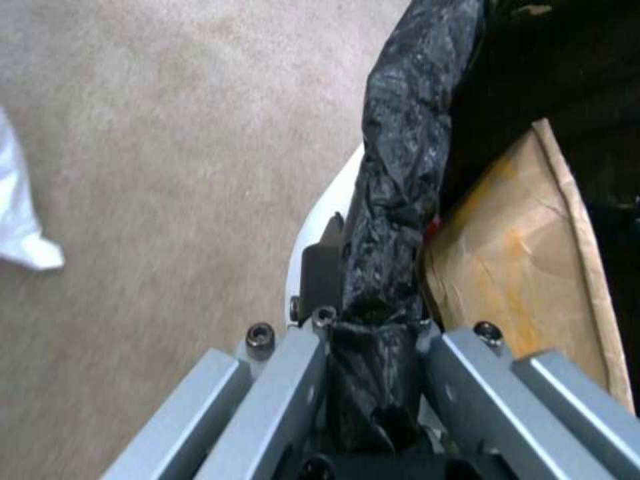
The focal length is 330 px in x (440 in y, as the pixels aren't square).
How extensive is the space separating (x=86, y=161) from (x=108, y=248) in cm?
13.3

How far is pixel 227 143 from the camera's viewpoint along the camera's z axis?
0.660 meters

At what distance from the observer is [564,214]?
13.6 cm

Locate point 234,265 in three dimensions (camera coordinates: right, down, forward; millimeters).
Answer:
(-143, 35, 551)

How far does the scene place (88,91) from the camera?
0.597 meters

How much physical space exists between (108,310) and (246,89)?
0.462 m

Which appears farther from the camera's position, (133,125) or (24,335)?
(133,125)

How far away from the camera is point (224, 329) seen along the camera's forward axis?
0.498 metres

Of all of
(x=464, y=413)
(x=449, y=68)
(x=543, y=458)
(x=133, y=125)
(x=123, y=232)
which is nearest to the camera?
(x=543, y=458)

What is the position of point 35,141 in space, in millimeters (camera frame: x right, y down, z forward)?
(-455, -114, 520)

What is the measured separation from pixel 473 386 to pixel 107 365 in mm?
479

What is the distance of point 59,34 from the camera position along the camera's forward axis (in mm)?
630

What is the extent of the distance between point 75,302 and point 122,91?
333 mm

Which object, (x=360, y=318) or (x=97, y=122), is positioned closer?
(x=360, y=318)

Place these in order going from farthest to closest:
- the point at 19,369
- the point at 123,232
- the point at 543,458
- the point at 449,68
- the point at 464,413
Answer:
the point at 123,232
the point at 19,369
the point at 449,68
the point at 464,413
the point at 543,458

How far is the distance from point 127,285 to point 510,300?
49.4 cm

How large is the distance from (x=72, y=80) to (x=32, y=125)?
0.102 meters

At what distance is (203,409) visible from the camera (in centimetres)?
7.3

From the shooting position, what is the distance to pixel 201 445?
0.232 ft

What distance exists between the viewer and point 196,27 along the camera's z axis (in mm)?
785

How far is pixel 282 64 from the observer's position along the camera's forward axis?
0.838 metres

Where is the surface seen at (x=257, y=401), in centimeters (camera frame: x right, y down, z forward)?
(-1.4, 2.8, 7.4)

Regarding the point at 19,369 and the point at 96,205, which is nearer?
the point at 19,369
